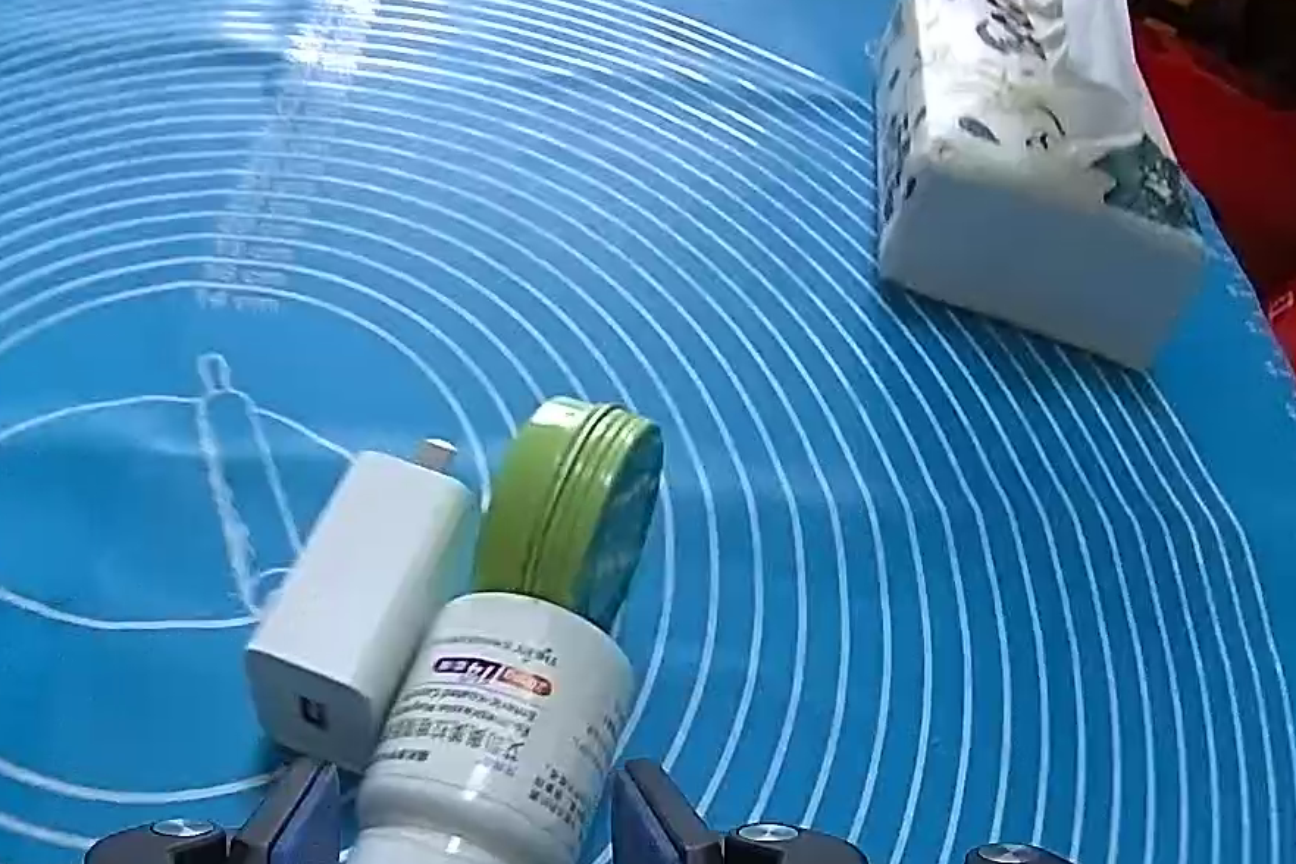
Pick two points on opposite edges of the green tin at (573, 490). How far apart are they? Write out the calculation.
Actual span ≈ 3.6 cm
Edges: (542, 600), (599, 404)
Span in the image = √((599 - 542)² + (600 - 404)²) = 204 px
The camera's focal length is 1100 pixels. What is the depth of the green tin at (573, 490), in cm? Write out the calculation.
Distance from the camera = focal length · actual span / span in the image = 1100 · 3.6 / 204 = 19.4 cm
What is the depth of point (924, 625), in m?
0.229
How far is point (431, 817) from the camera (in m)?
0.161
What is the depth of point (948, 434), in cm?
26.4
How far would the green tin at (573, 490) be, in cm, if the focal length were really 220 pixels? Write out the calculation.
Distance from the camera = focal length · actual span / span in the image = 220 · 3.6 / 204 = 3.9 cm
